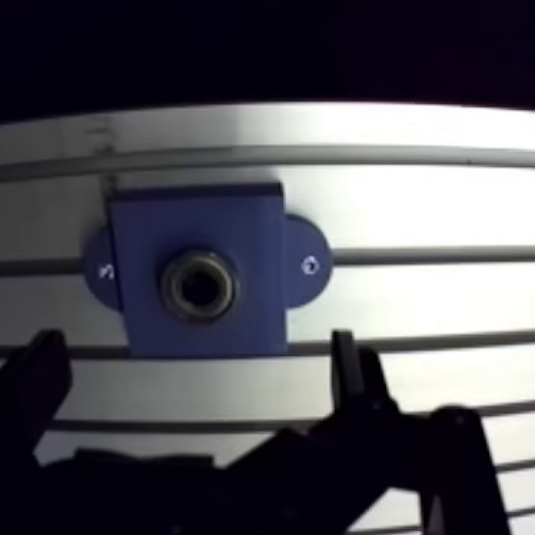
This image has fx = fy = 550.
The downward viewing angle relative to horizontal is 69°.
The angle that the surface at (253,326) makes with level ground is 2°.
